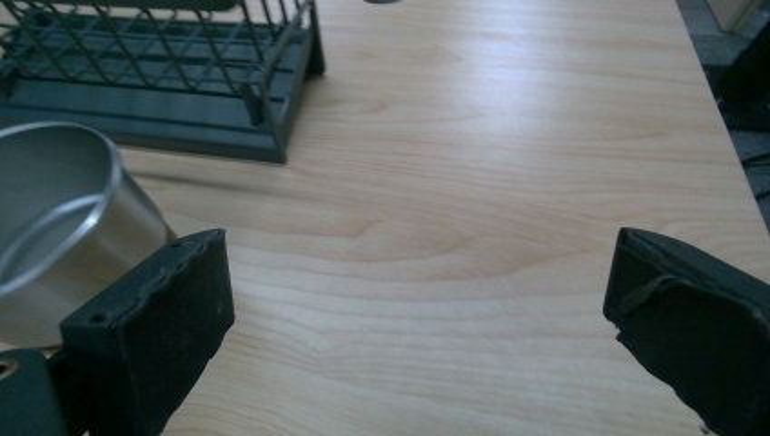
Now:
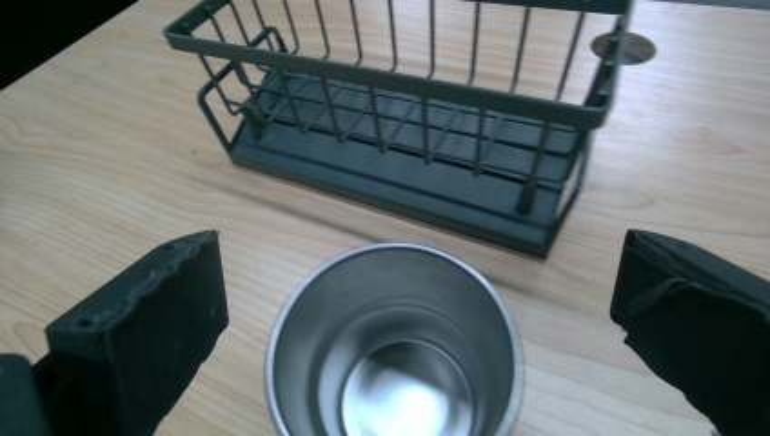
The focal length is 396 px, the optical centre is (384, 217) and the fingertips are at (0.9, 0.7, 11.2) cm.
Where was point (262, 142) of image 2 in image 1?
[13, 100]
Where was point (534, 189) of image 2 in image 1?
[263, 102]
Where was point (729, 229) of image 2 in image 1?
[440, 118]
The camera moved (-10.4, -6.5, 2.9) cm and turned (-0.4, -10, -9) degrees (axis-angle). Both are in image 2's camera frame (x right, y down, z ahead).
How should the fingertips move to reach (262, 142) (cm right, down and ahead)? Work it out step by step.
Same point in image 1: (13, 100)
Lens distortion: small
Corrected for the turn = (13, 100) rotated by (0.4, 10, 9) degrees = (144, 67)
Disparity in x = 144 - 262 = -118 px
Pixels from centre = 144 - 384 = -240 px
Depth = (focal length * move right - pixels from centre * move ahead) / disparity = (396 * (-10.4) - (-240) * 2.9) / (-118) = (-4118.4 - (-696)) / (-118) = -3422.4 / (-118) = 29.0 cm
Right of the camera = (x - centre x) * depth / focal length = (262 - 384) * 29.0 / 396 = -8.9 cm
Down from the camera = (y - centre y) * depth / focal length = (142 - 217) * 29.0 / 396 = -5.5 cm
Offset = (right, down, depth) - fingertips = (-8.9, -5.5, 29.0) - (0.9, 0.7, 11.2) = (-9.8, -6.2, 17.8) cm
Between the fingers? no
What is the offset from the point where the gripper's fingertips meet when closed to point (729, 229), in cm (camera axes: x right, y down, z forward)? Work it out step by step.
Same point in image 1: (440, 118)
Lens distortion: small
Corrected for the turn = (440, 118) rotated by (0.4, 10, 9) degrees = (529, 127)
Disparity in x = 529 - 729 = -200 px
Pixels from centre = 529 - 384 = 145 px
Depth = (focal length * move right - pixels from centre * move ahead) / disparity = (396 * (-10.4) - 145 * 2.9) / (-200) = (-4118.4 - 420.5) / (-200) = -4538.9 / (-200) = 22.7 cm
Right of the camera ≈ 20.0 cm
Down from the camera ≈ 0.7 cm
Offset = (right, down, depth) - fingertips = (20.0, 0.7, 22.7) - (0.9, 0.7, 11.2) = (19.1, 0.0, 11.5) cm
Between the fingers? no
